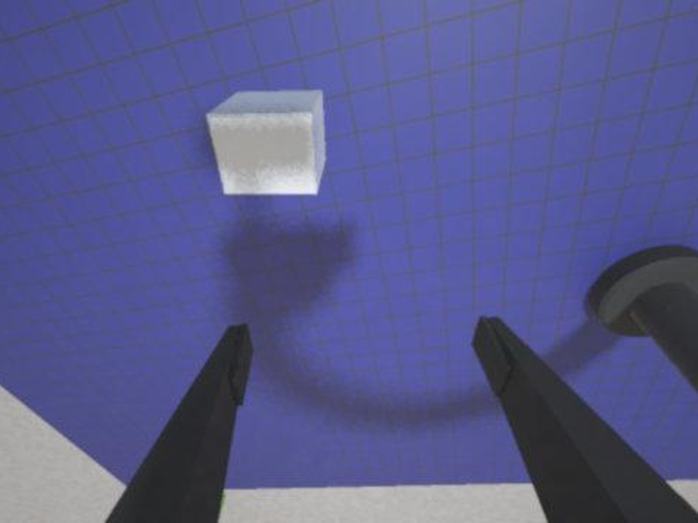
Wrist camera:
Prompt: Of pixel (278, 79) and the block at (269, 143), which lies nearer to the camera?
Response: Looking at pixel (278, 79) and the block at (269, 143), the camera sits closer to the block at (269, 143).

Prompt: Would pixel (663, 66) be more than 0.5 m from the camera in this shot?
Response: Nope.

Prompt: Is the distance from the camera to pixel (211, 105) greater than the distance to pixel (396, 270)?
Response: Nope.

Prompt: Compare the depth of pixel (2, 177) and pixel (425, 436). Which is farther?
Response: Of pixel (2, 177) and pixel (425, 436), the one farther from the camera is pixel (425, 436).

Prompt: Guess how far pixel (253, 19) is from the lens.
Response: The camera sees pixel (253, 19) at a depth of 0.214 m.

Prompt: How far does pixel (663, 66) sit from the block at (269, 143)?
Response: The segment joining the block at (269, 143) and pixel (663, 66) has a length of 0.242 m.

